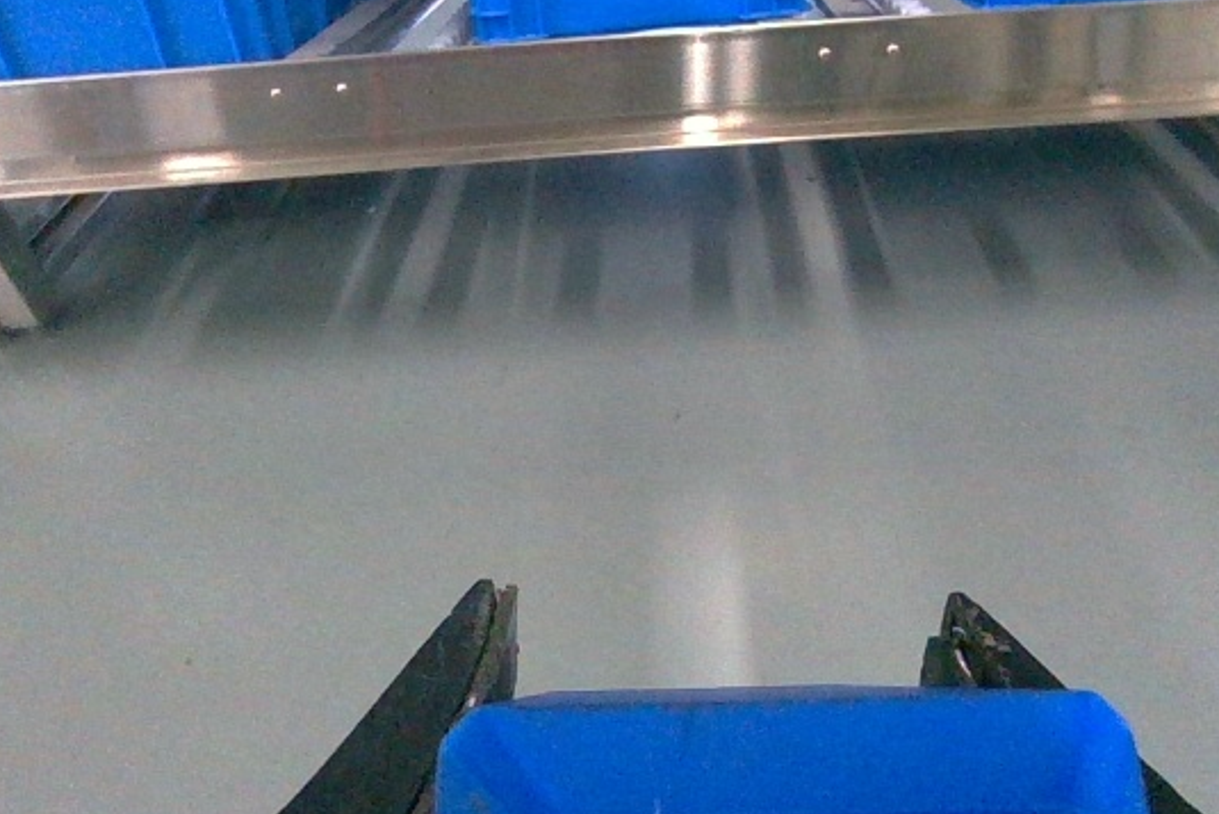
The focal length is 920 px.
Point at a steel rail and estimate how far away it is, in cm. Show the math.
Location: (593, 78)
Edge pixels: (631, 35), (639, 151)
Span in the image = sqrt((639 - 631)^2 + (151 - 35)^2) = 116 px
Physical span: about 9.7 cm
Depth = focal length * physical span / span in the image = 920 * 9.7 / 116 = 76.9 cm
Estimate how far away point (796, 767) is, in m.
0.061
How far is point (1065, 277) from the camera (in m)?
1.114
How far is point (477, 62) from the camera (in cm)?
78.4
